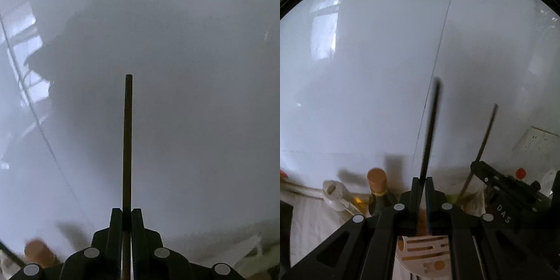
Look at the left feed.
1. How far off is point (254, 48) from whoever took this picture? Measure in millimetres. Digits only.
135
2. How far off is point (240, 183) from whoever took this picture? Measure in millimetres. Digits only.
197
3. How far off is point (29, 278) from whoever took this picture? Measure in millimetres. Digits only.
54
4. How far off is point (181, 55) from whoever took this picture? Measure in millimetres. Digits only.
146
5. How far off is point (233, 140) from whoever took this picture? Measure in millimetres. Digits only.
176
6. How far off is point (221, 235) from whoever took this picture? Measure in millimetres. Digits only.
239
